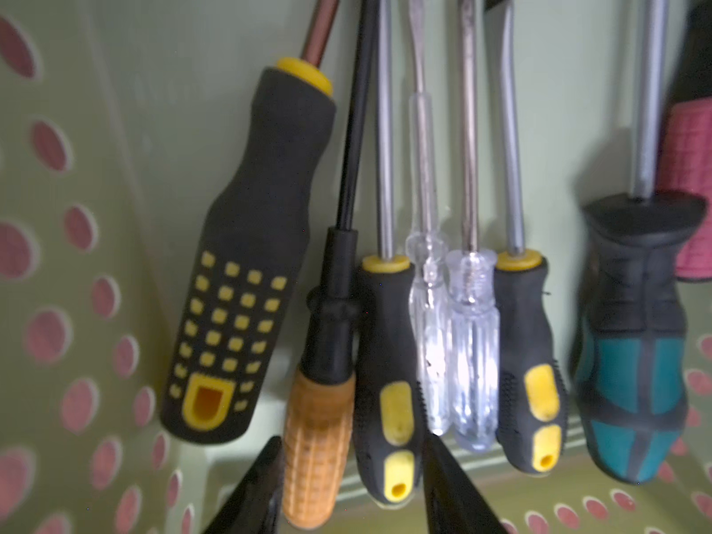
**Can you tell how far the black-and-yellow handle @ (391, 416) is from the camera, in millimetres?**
93 millimetres

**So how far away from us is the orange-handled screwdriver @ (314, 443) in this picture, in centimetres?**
9.1 centimetres

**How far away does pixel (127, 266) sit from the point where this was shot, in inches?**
3.1 inches

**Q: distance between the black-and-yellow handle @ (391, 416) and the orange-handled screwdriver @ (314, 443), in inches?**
1.0 inches

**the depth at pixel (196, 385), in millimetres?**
79 millimetres

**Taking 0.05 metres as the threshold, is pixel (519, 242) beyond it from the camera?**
Yes

